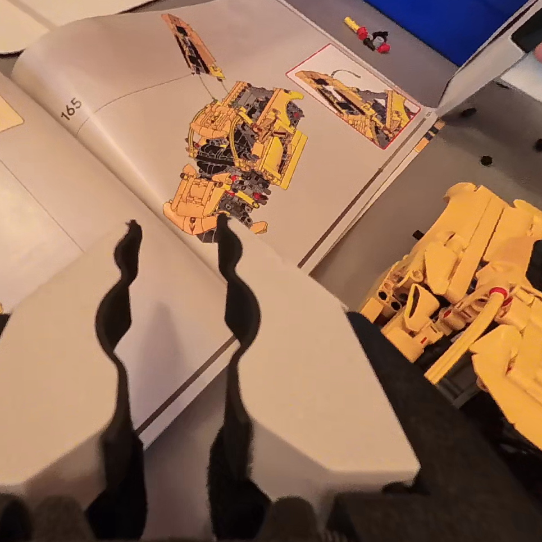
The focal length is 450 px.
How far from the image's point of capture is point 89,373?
0.075m

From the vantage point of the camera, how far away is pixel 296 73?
1.136ft

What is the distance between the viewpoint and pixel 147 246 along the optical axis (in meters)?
0.195

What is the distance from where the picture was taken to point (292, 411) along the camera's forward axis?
7.6cm

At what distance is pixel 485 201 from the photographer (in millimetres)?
270

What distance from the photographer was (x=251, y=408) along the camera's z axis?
0.246 feet

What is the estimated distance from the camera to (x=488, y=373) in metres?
0.179

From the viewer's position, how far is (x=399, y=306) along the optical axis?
0.243 m

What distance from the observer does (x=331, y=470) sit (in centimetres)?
6.8
